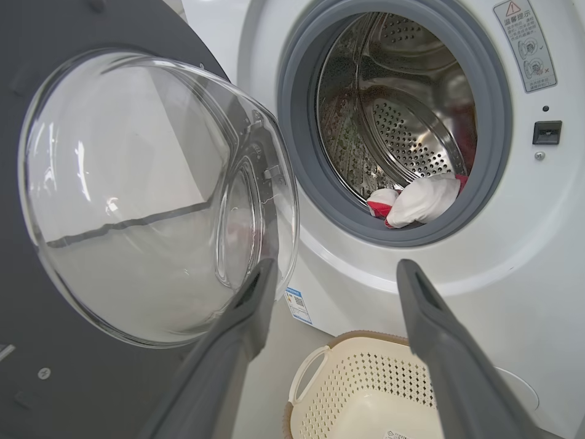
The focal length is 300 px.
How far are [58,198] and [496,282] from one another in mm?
423

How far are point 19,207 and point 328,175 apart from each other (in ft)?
1.350

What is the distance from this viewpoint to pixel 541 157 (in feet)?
0.843

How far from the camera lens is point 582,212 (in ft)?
0.785

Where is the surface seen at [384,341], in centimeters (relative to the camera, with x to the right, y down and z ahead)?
(15.2, 20.3, 48.0)

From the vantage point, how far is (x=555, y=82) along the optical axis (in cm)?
22.6

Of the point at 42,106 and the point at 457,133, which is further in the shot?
the point at 457,133

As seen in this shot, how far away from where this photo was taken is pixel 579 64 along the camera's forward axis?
0.676 feet

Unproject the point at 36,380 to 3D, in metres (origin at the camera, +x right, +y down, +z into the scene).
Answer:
(-0.152, 0.096, 0.188)

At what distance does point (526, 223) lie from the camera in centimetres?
29.2

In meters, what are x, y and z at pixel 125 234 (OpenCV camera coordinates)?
(-0.124, 0.011, 0.237)

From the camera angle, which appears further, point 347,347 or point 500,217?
point 347,347

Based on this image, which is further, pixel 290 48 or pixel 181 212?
pixel 290 48

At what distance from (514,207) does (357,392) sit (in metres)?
0.416

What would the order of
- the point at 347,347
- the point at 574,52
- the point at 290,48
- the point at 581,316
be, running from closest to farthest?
the point at 574,52, the point at 581,316, the point at 290,48, the point at 347,347

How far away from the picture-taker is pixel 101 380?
0.225 metres

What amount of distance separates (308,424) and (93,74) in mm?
498

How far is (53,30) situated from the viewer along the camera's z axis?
8.63 inches

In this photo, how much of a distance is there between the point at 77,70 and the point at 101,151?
61mm

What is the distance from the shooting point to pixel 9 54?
194 mm

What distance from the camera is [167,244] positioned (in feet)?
0.849

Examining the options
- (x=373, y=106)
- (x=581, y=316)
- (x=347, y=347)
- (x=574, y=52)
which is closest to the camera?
(x=574, y=52)

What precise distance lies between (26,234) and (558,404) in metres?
0.580
